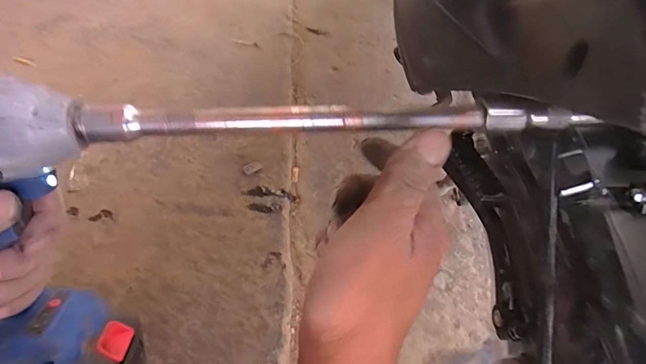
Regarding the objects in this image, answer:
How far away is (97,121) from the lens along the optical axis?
0.722ft

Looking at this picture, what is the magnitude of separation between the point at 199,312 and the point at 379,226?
44.3 centimetres

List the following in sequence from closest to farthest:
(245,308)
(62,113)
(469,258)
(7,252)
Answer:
(62,113) → (7,252) → (245,308) → (469,258)

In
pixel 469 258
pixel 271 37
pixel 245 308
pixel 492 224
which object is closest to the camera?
pixel 492 224

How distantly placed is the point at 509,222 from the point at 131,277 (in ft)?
1.703

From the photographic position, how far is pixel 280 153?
0.723m

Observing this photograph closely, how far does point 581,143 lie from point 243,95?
2.124 feet

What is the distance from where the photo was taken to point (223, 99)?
2.613 feet

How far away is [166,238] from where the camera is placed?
615 mm

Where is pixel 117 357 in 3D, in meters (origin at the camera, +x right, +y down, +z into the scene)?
(-0.150, 0.128, 0.287)

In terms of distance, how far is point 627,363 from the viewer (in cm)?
21.2

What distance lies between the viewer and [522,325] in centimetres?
26.8

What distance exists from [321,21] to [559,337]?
90.8 cm

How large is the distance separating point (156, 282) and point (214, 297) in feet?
0.305

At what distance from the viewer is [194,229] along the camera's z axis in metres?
0.621

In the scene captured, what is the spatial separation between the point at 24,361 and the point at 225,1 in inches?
36.32

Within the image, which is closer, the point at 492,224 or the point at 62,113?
the point at 62,113

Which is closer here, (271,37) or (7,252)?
(7,252)

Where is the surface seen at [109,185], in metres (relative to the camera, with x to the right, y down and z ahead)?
(-0.366, 0.006, 0.672)

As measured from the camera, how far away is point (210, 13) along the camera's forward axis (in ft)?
3.019

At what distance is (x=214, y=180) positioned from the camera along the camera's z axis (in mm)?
680

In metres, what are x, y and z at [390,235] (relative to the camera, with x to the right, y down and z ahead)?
(0.031, 0.025, 0.182)
